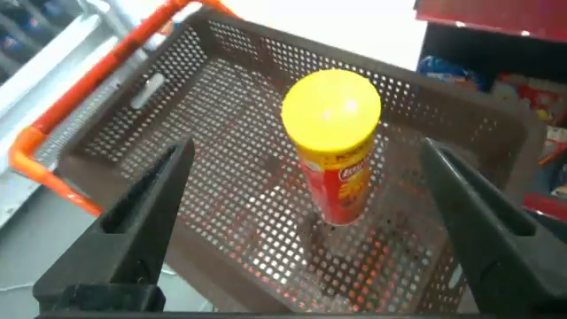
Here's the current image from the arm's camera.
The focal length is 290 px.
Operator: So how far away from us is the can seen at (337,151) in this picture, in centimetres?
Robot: About 22.0 centimetres
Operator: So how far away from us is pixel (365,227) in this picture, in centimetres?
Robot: About 38.7 centimetres
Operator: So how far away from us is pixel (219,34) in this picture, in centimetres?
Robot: About 49.8 centimetres
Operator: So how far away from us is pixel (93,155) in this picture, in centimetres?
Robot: About 44.7 centimetres
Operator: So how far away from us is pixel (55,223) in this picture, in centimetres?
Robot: About 140.4 centimetres
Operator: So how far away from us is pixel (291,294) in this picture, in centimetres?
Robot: About 37.5 centimetres
